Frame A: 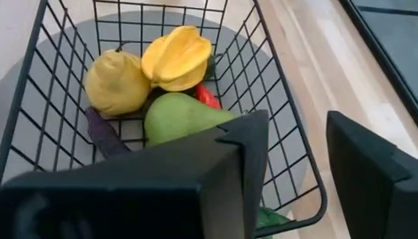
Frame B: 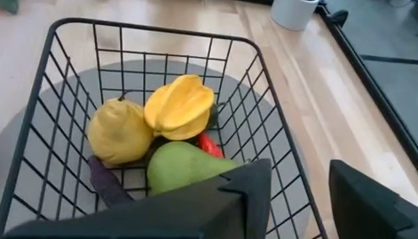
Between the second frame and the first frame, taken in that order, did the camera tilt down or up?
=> down
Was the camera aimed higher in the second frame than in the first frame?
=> yes
